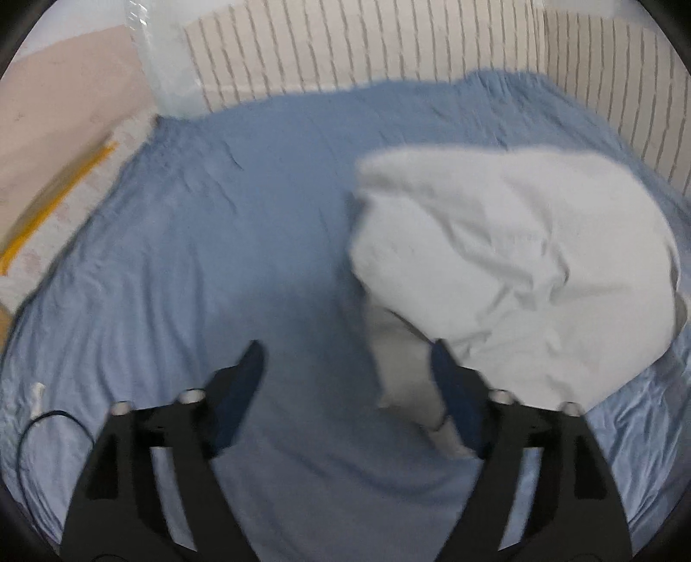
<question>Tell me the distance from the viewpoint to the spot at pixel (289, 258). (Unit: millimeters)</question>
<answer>229 mm</answer>
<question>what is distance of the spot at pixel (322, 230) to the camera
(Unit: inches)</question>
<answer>9.6 in</answer>
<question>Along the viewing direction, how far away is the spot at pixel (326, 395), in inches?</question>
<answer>6.8 in</answer>
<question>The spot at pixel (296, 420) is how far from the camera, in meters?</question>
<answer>0.163 m</answer>
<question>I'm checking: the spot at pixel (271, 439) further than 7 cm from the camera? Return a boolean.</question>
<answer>True</answer>
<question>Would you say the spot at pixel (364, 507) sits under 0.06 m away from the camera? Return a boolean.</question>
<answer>False</answer>
